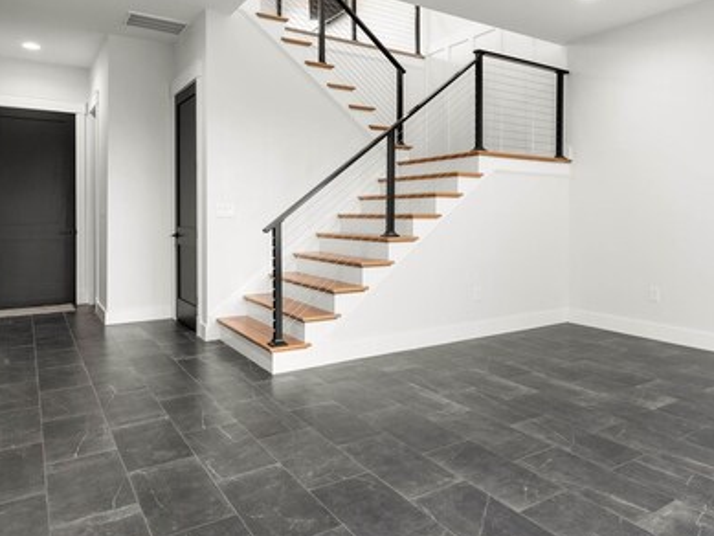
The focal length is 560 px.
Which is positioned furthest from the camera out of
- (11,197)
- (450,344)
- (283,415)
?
(11,197)

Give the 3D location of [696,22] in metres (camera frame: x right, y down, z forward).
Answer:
(2.73, -1.97, 4.14)

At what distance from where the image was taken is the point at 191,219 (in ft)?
16.7

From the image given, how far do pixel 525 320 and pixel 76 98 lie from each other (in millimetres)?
5605

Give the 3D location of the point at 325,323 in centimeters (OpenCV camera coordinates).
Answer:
(-21, 38, 402)

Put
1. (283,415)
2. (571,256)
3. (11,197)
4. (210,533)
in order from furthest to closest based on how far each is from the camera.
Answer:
(11,197), (571,256), (283,415), (210,533)

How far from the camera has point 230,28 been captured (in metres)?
4.65

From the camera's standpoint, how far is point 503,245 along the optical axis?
194 inches

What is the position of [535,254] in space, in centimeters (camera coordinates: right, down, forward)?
(169, -14, 515)

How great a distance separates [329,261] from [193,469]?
2316mm

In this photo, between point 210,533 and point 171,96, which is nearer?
point 210,533

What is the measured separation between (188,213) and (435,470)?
11.9 ft

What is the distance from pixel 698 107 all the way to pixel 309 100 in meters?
3.31

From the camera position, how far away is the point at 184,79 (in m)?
5.09

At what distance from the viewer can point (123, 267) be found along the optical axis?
5.53m

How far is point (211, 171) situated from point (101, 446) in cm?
251

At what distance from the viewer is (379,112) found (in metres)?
5.70

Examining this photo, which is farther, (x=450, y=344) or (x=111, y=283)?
(x=111, y=283)

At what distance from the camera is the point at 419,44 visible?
6.40 metres

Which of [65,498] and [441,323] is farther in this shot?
[441,323]

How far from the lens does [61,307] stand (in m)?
6.57

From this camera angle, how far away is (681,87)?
4.31 metres

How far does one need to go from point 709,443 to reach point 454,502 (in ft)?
4.49
